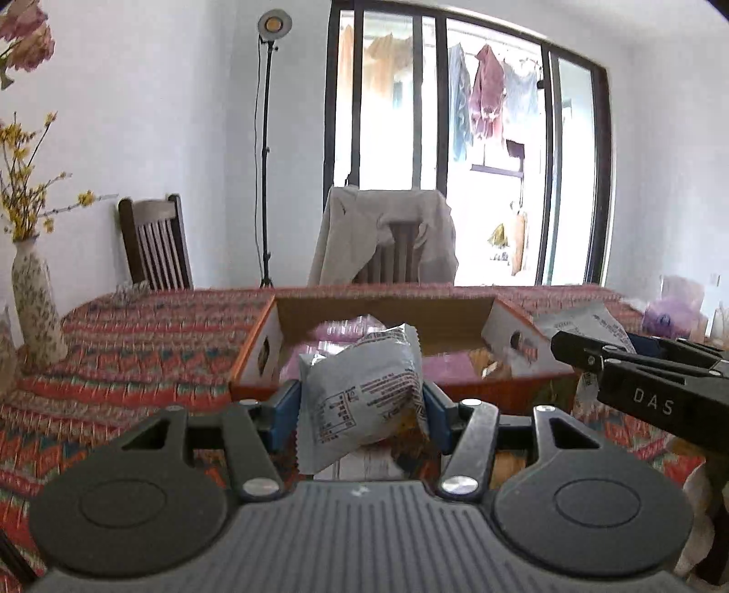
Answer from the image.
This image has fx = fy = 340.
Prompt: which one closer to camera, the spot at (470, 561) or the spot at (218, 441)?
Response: spot at (470, 561)

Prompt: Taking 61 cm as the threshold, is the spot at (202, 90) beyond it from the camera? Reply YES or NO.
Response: YES

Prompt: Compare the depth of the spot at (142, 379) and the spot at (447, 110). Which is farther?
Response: spot at (447, 110)

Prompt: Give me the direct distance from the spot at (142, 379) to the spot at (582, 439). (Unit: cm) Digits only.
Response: 43.6

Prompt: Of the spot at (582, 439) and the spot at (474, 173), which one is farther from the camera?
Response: spot at (474, 173)

